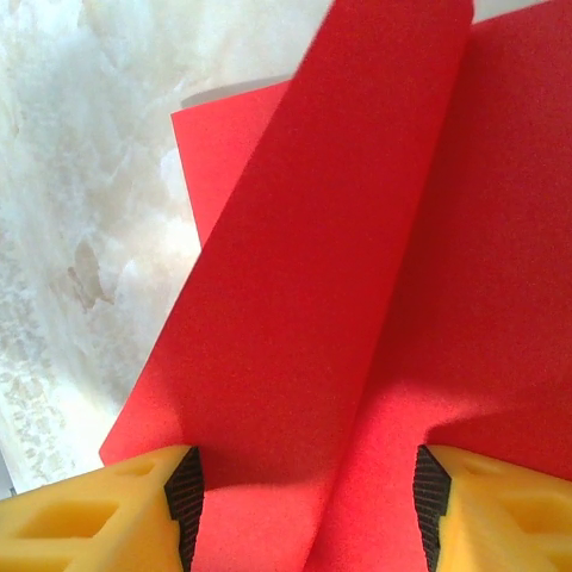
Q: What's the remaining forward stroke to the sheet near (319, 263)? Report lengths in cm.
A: 0.5 centimetres.
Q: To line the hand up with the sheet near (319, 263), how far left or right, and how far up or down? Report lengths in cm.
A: Right 0.1 centimetres, up 4.2 centimetres.
